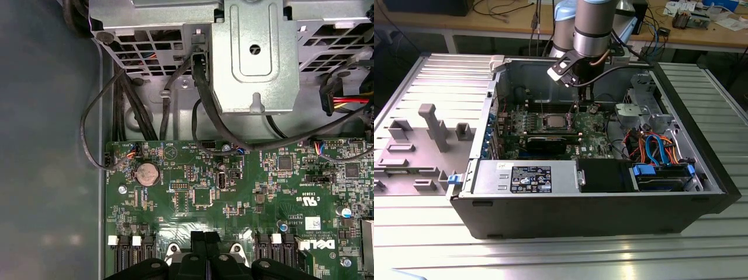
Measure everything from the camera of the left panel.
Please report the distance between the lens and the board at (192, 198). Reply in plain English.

The distance from the camera to the board at (192, 198) is 207 millimeters.

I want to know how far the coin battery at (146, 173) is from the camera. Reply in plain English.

The coin battery at (146, 173) appears at a camera distance of 204 millimeters.

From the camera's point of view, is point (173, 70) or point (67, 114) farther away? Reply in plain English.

Of point (67, 114) and point (173, 70), the camera is farther from point (173, 70).

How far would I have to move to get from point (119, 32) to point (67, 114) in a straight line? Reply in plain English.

As the crow flies, point (119, 32) to point (67, 114) is 66 millimeters.

